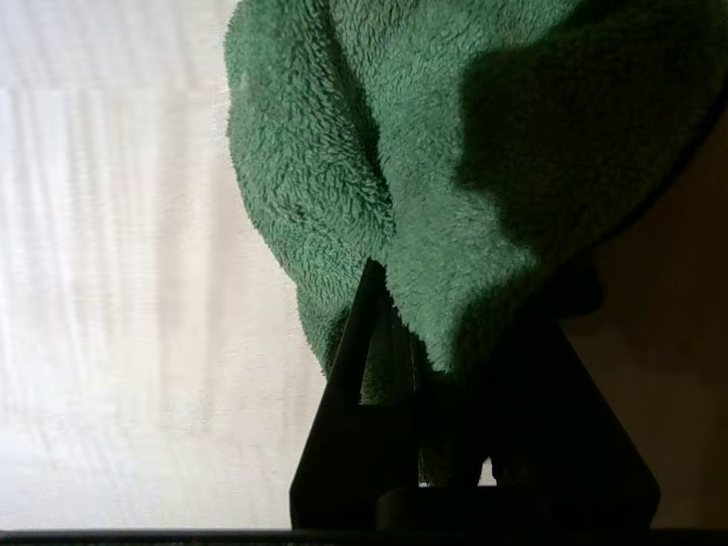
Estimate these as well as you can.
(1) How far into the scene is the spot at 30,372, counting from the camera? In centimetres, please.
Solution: 22.9 cm
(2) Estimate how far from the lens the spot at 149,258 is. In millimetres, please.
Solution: 195 mm
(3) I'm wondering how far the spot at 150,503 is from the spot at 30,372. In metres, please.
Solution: 0.080 m
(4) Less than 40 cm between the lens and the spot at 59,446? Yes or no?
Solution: Yes
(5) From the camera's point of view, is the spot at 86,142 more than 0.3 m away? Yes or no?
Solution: No
